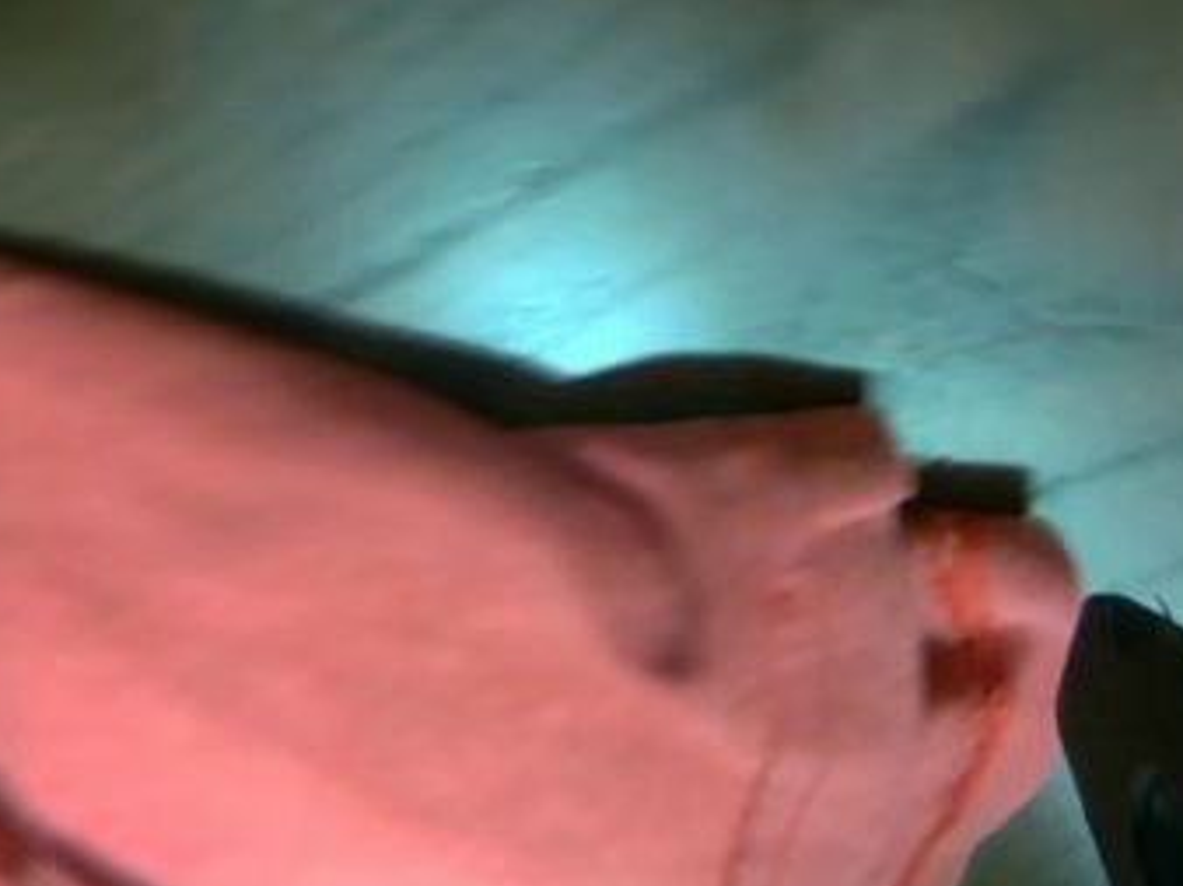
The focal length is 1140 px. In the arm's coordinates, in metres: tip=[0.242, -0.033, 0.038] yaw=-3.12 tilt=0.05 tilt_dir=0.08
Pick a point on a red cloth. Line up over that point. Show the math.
Red cloth: pixel (400, 656)
Where the gripper would land: (516, 371)
Error right in the picture ≈ -0.017 m
Error up in the picture ≈ -0.050 m
Picture right, in the arm's axes = (cos(yaw), sin(yaw)) = (cos(-3.12), sin(-3.12)) = (-1.000, -0.022)
Picture up, in the arm's axes = (-sin(yaw), cos(yaw)) = (0.022, -1.000)
Move = error right × picture right + error up × picture up = -0.017 × (-1.000, -0.022) + (-0.050) × (0.022, -1.000) = (0.016, 0.050) m
Goal = tip + move = (0.242, -0.033) + (0.016, 0.050) = (0.258, 0.017) m
Distance to move = √(0.016² + 0.050²) = 0.052 m
Lined up before moving (within 0.02 m)? 0.052 ≥ 0.02, so no
